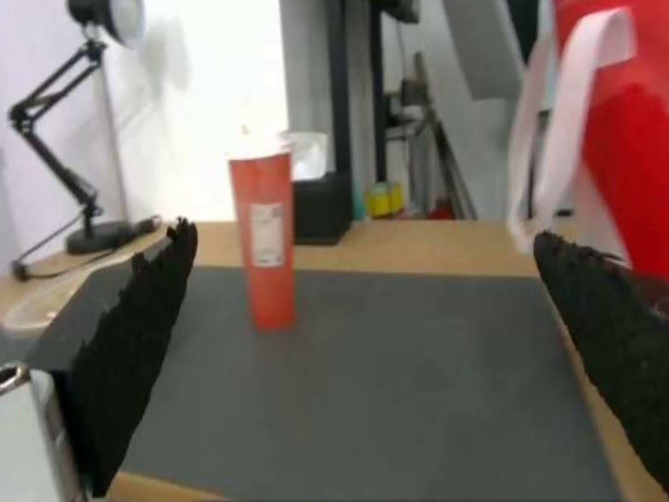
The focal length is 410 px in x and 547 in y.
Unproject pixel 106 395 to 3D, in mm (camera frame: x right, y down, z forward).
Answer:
(-45, 21, 79)

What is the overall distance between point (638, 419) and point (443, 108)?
3.124 meters

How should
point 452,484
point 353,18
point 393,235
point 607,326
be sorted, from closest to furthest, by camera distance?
point 607,326, point 452,484, point 393,235, point 353,18

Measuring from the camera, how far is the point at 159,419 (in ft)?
1.321

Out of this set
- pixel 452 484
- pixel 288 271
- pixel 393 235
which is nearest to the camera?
pixel 452 484

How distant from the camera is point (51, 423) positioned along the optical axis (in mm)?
67

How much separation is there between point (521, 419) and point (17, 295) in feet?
2.736

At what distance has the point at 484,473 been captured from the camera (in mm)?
319

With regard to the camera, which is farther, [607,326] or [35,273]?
[35,273]

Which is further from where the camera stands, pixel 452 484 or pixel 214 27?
pixel 214 27

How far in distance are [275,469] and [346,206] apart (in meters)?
0.572

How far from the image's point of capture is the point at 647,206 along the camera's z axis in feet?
0.756

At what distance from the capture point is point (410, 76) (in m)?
2.839

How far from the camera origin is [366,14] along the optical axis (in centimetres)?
142.2

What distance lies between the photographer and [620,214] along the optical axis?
249 millimetres

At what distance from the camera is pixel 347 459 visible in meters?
0.340

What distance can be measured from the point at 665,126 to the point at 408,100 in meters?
2.412

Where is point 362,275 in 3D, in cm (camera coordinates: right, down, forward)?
(4.4, 3.0, 65.2)

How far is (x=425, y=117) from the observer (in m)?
2.575

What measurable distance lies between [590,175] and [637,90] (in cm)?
5.3

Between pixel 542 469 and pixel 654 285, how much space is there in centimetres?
27.6

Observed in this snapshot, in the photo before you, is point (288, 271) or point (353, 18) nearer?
point (288, 271)

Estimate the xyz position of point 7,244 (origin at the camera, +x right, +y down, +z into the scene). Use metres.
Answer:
(-0.985, -0.015, 1.198)
